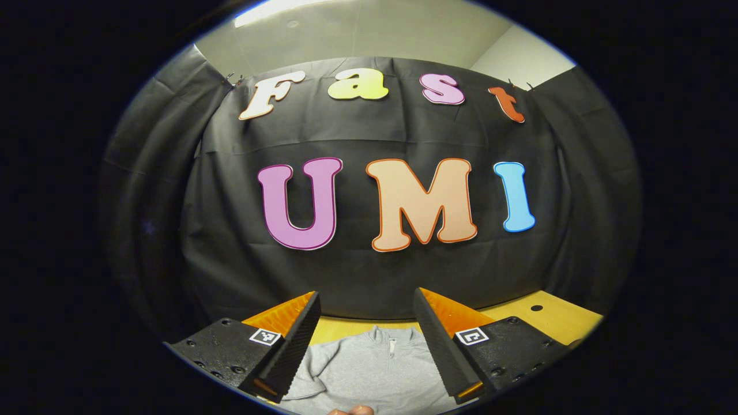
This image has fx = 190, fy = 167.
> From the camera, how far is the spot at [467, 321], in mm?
78 millimetres
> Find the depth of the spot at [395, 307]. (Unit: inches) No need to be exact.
20 inches
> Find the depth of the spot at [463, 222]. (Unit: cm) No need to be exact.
51 centimetres
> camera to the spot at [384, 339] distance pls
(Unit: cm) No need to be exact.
39 centimetres
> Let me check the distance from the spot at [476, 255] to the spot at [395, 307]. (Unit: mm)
318 millimetres
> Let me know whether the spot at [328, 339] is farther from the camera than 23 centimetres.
yes
